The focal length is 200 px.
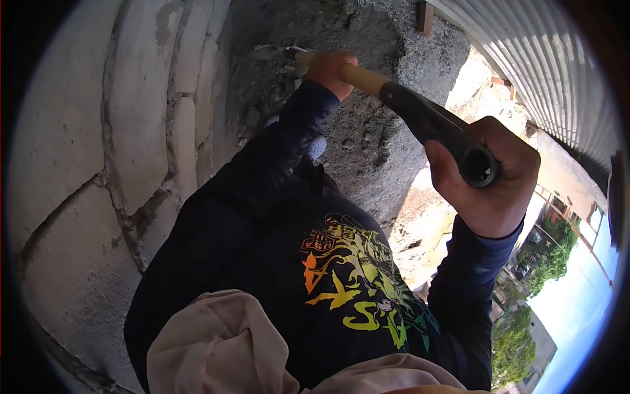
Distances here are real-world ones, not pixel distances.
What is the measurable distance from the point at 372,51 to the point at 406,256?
2275 mm

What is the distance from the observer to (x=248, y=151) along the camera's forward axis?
30.5 cm

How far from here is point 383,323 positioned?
0.495 ft

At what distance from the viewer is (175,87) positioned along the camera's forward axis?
1.011ft

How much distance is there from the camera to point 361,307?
16.2cm

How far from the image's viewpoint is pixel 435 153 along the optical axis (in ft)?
0.41

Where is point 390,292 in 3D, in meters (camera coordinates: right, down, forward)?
(0.084, 0.103, 0.202)

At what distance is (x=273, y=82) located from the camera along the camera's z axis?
1.01m

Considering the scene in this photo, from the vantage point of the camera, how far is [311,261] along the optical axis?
213 millimetres

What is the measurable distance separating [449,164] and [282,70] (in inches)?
44.14

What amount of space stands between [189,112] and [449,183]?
603 mm

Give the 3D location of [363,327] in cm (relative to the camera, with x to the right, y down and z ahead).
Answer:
(4.0, 10.5, 14.2)

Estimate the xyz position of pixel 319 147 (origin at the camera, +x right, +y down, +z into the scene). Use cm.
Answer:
(1.8, -34.6, 125.9)

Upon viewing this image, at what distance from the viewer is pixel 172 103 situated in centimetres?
32.5

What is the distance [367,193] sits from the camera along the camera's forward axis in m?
1.44
